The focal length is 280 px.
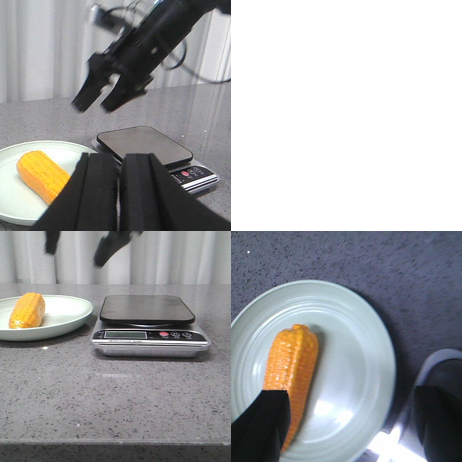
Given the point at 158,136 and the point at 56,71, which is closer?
the point at 158,136

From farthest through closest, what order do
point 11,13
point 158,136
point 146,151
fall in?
point 11,13
point 158,136
point 146,151

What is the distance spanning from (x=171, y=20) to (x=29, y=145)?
312mm

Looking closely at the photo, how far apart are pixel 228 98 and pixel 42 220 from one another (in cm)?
103.1

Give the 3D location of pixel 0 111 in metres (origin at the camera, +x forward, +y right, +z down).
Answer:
(0.686, -0.277, -0.011)

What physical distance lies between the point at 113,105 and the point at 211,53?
85.0cm

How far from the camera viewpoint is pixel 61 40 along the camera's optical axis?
2.551 ft

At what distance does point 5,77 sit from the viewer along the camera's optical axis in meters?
0.719

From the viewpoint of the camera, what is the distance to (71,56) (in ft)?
2.625

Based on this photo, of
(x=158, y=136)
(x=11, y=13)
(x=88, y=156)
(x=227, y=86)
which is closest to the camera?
(x=88, y=156)

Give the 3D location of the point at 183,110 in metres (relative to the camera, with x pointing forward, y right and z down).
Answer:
(0.832, 0.204, -0.015)

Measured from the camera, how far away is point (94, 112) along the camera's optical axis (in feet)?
2.430

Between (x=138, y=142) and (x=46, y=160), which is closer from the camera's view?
(x=46, y=160)

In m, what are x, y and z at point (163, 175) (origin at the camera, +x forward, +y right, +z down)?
(0.095, 0.016, 0.020)

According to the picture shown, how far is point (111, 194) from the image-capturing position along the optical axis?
8.7cm

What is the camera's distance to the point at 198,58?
43.51 inches

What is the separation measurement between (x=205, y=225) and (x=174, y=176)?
14.99 inches

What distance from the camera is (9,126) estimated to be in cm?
60.8

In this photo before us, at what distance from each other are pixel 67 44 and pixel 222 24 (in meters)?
0.660

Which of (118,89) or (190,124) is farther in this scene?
(190,124)

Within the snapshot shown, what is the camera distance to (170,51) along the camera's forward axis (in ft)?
1.251

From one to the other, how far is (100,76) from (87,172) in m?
0.309

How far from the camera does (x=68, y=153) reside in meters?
0.501
